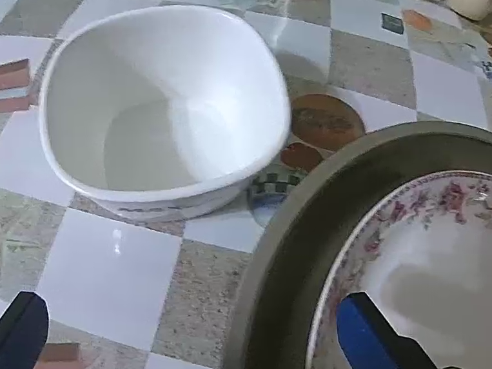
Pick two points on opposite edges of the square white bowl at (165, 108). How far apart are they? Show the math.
True size ≈ 10.9 cm
Edges: (38, 124), (289, 103)
Size in pixels = sqrt((289 - 38)^2 + (124 - 103)^2) = 252 px
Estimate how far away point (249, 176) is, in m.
0.151
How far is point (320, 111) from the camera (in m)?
0.238
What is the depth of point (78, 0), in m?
0.294
